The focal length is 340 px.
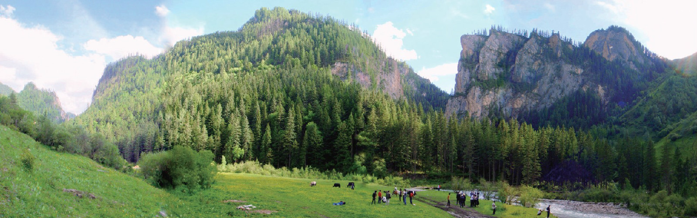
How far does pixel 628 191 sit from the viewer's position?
2739 inches

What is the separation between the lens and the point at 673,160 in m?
79.9

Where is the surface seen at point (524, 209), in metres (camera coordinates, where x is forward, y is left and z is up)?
(44.94, -23.25, -13.31)

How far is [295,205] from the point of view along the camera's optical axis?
34781mm

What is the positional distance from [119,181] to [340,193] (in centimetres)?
2728

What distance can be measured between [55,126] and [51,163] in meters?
30.2

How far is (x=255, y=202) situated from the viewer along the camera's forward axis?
112 ft

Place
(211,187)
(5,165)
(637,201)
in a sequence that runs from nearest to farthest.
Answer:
1. (5,165)
2. (211,187)
3. (637,201)

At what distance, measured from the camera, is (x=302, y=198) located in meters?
40.7

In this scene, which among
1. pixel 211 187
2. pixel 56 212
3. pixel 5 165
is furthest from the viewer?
pixel 211 187

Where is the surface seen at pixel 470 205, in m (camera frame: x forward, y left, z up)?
(48.72, -17.42, -13.74)

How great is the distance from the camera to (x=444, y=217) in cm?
3519

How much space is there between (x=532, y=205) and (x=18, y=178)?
57.3m

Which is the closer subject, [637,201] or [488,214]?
[488,214]

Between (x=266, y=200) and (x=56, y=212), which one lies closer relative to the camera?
(x=56, y=212)

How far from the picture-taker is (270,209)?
3034cm

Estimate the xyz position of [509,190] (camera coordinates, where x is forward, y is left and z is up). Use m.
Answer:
(54.22, -25.69, -13.00)

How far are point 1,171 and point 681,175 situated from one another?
111 metres

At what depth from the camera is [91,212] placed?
57.3ft

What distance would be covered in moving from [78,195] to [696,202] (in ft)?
240

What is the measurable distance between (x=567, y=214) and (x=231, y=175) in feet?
191

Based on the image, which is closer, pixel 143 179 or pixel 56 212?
pixel 56 212

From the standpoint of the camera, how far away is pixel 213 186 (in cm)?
4528
